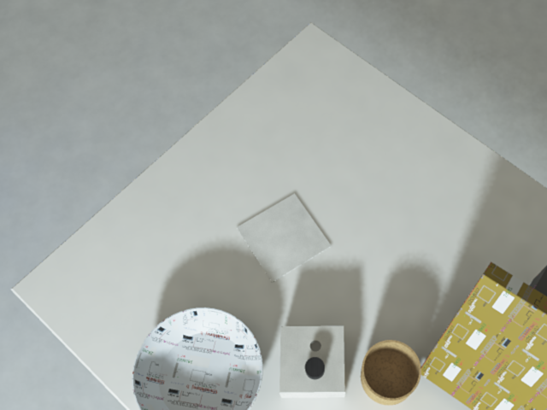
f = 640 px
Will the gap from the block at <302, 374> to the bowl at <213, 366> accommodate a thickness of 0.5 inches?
Yes

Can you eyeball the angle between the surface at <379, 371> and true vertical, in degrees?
90

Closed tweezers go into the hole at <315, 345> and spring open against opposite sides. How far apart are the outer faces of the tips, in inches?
0.5

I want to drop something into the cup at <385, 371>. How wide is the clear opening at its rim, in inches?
2.3

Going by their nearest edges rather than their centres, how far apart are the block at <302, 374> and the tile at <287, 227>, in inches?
2.4

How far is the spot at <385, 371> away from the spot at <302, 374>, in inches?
3.7

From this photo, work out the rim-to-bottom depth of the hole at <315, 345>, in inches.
0.4

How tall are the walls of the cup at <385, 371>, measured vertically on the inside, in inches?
1.5

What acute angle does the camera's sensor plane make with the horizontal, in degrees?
25

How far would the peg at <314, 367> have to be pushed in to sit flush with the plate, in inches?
0.6

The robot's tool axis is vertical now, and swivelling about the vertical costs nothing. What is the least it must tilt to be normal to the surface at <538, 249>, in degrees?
0

